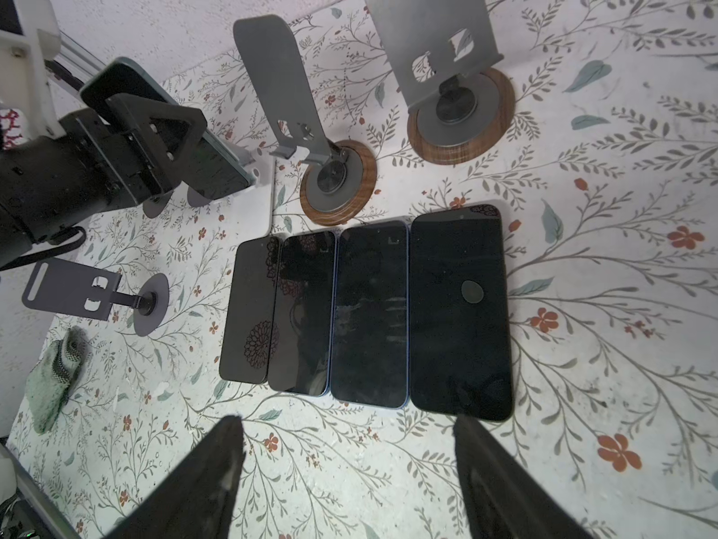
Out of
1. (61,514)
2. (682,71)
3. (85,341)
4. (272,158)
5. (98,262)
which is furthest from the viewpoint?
(98,262)

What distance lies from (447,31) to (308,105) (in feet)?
0.357

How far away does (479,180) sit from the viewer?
0.841 feet

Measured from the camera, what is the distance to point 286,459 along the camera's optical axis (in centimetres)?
27.3

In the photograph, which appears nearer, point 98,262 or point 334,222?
point 334,222

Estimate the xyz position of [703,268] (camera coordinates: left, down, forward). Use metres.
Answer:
(-0.201, -0.001, 0.183)

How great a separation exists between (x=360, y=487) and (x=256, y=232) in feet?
0.863

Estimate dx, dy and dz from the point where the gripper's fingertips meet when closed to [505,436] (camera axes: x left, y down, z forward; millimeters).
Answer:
(-101, 55, 110)

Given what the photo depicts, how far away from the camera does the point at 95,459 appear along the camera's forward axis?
15.62 inches

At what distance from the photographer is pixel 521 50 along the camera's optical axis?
26.8cm

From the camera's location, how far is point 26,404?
1.729ft

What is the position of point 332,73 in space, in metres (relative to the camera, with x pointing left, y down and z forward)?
(0.034, -0.234, 0.376)

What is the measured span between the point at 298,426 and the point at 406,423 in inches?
4.07

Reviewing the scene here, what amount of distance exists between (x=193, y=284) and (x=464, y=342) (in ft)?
1.142

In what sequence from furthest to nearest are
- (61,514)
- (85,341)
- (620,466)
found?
(85,341)
(61,514)
(620,466)

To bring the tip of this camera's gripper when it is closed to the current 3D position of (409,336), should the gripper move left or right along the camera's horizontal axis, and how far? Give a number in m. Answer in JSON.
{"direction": "right", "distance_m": 0.044}

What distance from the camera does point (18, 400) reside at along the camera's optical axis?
1.918 feet

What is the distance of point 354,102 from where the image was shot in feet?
1.135

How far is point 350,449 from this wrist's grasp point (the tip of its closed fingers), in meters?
0.178

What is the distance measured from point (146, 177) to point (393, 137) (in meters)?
0.224

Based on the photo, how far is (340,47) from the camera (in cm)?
38.1

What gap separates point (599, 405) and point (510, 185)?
0.500 feet

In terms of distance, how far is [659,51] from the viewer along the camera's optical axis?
220 mm

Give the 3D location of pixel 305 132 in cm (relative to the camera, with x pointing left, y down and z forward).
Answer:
(4.7, -11.1, 25.6)

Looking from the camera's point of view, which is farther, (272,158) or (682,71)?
(272,158)

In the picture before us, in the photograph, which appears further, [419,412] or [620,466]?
[419,412]

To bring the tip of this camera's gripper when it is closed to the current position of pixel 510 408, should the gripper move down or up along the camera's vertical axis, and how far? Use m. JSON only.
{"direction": "down", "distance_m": 0.037}
